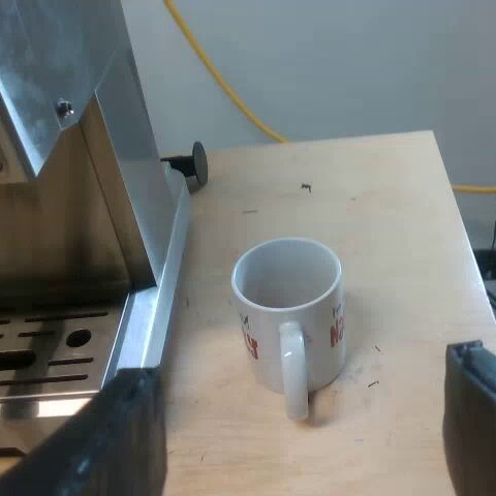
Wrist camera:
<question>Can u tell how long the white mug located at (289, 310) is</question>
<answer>138 millimetres</answer>
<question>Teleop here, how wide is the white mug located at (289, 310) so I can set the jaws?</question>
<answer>75 millimetres</answer>
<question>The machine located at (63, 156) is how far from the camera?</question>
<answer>452 millimetres</answer>
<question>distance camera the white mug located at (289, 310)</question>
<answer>430 millimetres</answer>
